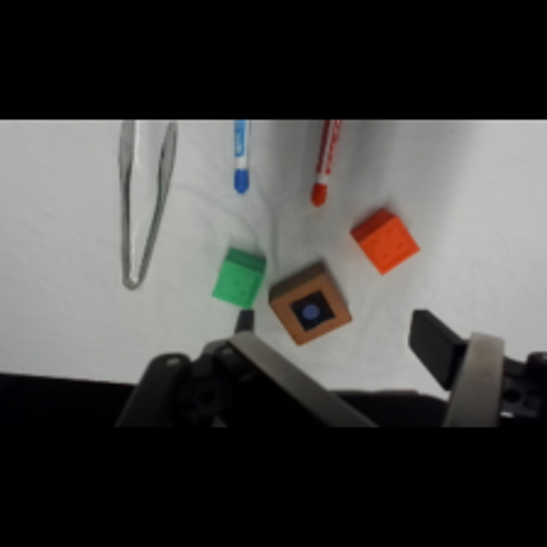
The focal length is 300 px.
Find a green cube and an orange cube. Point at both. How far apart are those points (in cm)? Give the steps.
Green cube: at (240, 277), depth ≈ 40.5 cm
Orange cube: at (384, 240), depth ≈ 37.0 cm
Gap across the image ≈ 19.0 cm
Depth gap = 40.5 − 37.0 = 3.5 cm
Total distance = √(gap across the image² + depth gap²) = √(19.0² + 3.5²) = 19.3 cm
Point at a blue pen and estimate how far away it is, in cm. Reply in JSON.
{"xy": [240, 159], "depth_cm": 36.8}
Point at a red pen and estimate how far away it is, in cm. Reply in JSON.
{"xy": [323, 164], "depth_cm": 36.4}
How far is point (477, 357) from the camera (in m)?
0.10
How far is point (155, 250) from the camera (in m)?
0.43
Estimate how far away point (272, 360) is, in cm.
9.5
